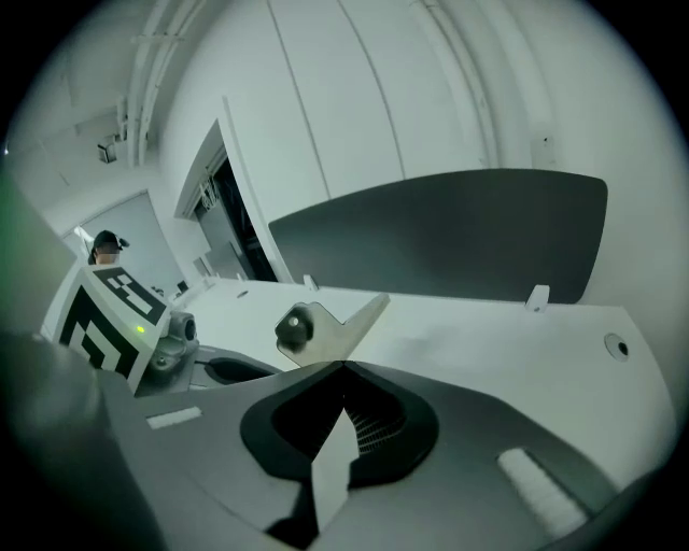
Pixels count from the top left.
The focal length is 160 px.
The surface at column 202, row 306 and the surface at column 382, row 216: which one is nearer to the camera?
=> the surface at column 382, row 216
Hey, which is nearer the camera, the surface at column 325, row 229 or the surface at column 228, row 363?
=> the surface at column 228, row 363
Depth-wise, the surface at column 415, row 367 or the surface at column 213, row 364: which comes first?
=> the surface at column 213, row 364
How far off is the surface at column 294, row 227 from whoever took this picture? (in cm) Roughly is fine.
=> 43 cm
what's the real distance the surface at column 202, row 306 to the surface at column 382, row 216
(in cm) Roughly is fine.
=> 117 cm
